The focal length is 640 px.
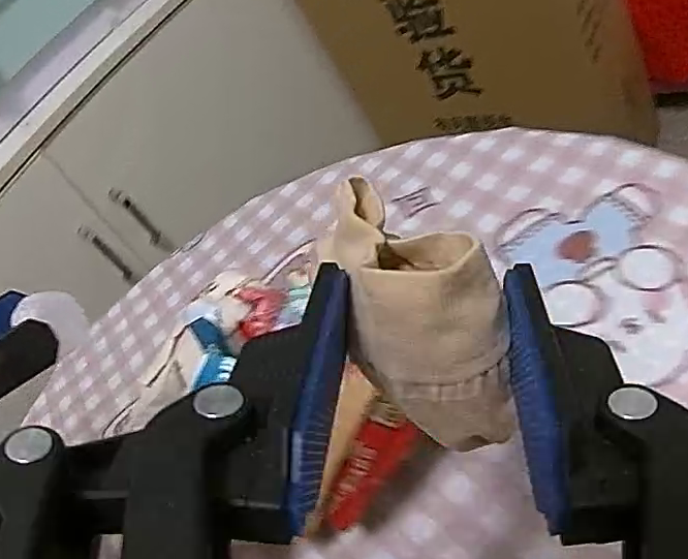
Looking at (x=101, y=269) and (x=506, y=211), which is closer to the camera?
(x=506, y=211)

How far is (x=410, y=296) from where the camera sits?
10.4 centimetres

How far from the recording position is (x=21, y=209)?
0.74m

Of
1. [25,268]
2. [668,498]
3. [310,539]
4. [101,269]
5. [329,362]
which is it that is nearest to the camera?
[668,498]

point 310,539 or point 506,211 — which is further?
point 506,211

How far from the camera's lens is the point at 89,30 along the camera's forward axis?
2.839 feet

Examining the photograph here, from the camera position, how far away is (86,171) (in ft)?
2.62

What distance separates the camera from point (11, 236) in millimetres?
735

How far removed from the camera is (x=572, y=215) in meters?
0.32

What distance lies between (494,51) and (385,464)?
0.81 m

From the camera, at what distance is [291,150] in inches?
42.00

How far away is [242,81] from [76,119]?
0.975 feet

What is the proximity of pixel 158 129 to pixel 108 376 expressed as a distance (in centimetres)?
52.4

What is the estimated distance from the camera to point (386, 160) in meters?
0.43

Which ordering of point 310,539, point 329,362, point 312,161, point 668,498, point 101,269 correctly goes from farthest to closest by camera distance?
point 312,161 → point 101,269 → point 310,539 → point 329,362 → point 668,498

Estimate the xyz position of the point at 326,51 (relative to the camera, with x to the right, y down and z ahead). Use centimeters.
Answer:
(-3.5, -40.0, 107.6)

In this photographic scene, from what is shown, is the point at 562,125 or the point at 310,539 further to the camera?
the point at 562,125

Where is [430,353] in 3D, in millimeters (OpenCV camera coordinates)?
(14, 13, 107)

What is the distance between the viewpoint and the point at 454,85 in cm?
99.8

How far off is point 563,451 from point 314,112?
1.07 metres

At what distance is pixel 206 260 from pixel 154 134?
47.2 cm

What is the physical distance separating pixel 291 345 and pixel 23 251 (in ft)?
2.50

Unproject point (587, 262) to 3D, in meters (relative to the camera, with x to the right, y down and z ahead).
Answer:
(0.118, -0.005, 0.297)
